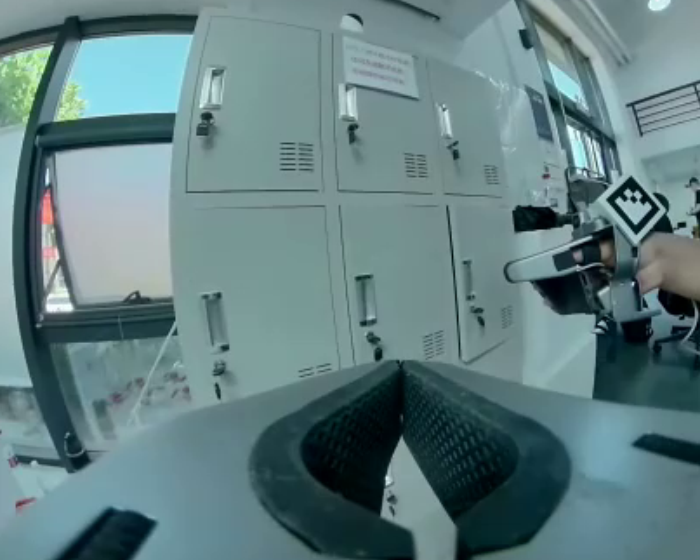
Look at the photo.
**Question:** Quick one: depth of the point at (x=561, y=93)?
**Answer:** ~220.2cm

**Question:** Of the point at (x=530, y=199) and the point at (x=266, y=89), which lies nearer to the camera?
**Answer:** The point at (x=266, y=89)

**Question:** The point at (x=217, y=228) is it farther from camera than the point at (x=560, y=25)? Return a boolean.
**Answer:** False

